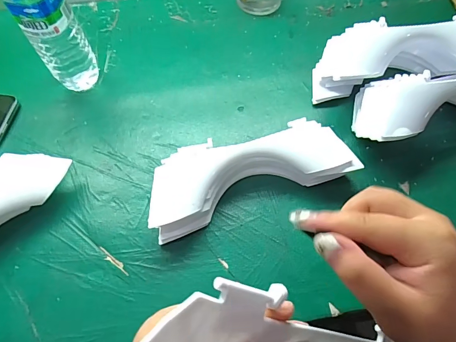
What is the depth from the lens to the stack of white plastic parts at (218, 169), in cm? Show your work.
Edges: (148, 227), (350, 149)
Real size across the line of sight ~ 27.7 cm
Apparent size = sqrt((350 - 148)**2 + (227 - 149)**2) = 217 px
Focal length ~ 350 px
Distance from the camera = focal length * real size / apparent size = 350 * 27.7 / 217 = 44.7 cm
